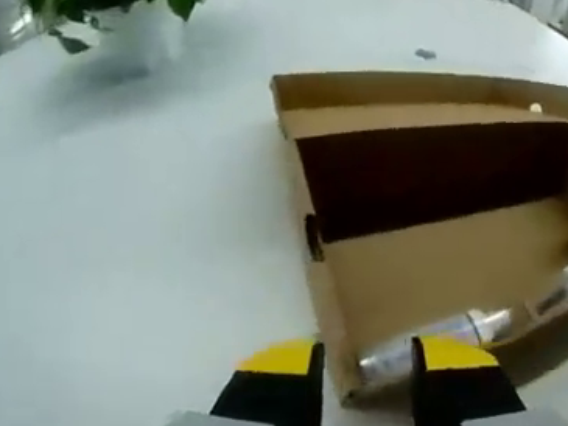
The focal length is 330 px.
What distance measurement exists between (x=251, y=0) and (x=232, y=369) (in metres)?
0.789

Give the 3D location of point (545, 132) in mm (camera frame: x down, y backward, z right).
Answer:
(-73, -223, 234)

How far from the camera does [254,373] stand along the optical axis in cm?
9.6

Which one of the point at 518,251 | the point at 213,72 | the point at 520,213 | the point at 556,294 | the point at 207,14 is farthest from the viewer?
the point at 207,14

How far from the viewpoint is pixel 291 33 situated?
1.737ft

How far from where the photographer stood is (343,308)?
0.222 m

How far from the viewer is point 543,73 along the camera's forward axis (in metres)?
0.458

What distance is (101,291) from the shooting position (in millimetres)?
242

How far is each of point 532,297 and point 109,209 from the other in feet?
1.283

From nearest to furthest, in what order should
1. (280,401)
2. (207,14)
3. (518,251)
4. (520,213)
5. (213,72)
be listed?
(280,401) → (518,251) → (520,213) → (213,72) → (207,14)

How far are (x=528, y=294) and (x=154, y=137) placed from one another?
411 mm

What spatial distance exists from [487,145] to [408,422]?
22.3 cm

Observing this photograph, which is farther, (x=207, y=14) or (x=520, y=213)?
(x=207, y=14)

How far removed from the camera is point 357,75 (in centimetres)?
33.5

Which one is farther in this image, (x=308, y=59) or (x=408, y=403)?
(x=308, y=59)

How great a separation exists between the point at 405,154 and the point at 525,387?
0.200 m

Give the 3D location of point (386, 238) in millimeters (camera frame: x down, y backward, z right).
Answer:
(21, -256, 82)

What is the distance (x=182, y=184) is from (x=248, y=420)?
0.864 feet

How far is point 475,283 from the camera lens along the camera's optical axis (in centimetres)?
22.1

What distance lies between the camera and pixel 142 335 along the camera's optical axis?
0.219 meters

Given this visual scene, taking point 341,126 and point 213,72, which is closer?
point 341,126

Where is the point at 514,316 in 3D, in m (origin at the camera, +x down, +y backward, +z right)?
(0.085, -0.198, 0.170)

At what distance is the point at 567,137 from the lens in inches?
8.97
